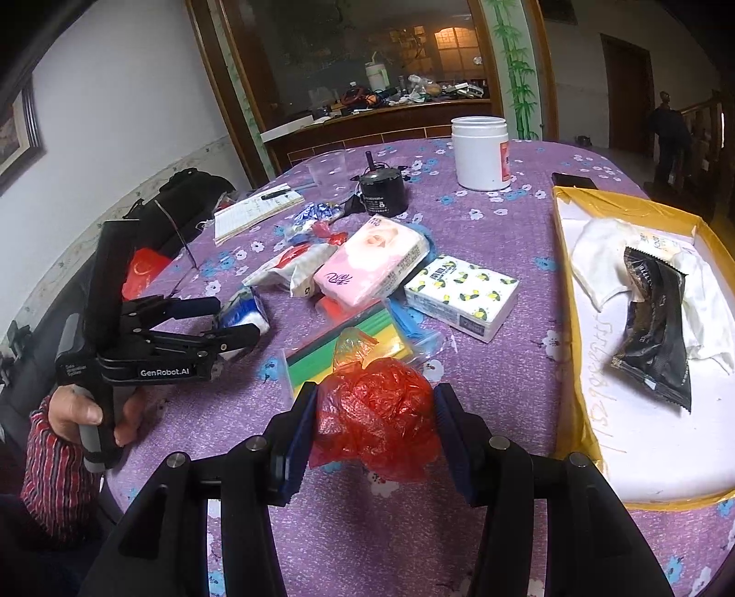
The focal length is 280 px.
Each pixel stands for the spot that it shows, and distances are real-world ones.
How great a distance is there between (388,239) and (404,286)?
3.7 centimetres

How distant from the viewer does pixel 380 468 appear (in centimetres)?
9.7

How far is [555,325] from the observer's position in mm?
179

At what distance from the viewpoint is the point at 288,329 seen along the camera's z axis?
240 mm

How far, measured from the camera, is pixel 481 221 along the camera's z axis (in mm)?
294

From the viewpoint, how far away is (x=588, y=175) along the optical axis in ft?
1.160

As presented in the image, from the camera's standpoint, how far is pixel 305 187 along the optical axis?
54.1 cm

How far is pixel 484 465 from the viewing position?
68 mm

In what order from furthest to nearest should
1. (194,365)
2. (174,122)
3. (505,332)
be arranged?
(174,122) → (505,332) → (194,365)

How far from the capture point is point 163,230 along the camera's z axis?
103.2 cm

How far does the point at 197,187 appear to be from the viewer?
116.6cm

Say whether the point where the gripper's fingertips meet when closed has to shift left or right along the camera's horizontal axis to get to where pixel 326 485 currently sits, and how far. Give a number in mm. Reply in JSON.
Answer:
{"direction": "left", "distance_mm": 29}

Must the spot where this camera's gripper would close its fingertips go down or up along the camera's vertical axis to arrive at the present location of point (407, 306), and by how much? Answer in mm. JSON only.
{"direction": "up", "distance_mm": 45}

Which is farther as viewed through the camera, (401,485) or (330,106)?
(330,106)

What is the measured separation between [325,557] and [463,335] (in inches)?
6.57

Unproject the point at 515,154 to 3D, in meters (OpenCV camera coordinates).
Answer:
(0.293, -0.339, 0.466)

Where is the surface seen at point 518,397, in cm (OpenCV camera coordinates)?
(8.6, 4.8, 15.0)

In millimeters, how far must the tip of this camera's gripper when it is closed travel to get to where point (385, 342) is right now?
37

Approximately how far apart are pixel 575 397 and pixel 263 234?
0.421 meters

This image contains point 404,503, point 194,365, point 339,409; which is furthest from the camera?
point 194,365

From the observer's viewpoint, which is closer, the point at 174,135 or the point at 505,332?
the point at 505,332

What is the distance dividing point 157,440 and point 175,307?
12.5 cm

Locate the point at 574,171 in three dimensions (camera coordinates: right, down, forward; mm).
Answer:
(374, -272, 378)

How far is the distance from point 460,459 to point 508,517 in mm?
29

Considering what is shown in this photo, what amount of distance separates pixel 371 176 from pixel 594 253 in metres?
0.278

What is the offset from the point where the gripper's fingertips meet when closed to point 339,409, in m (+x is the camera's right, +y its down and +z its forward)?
(-0.014, -0.001, -0.027)

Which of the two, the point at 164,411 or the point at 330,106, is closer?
the point at 164,411
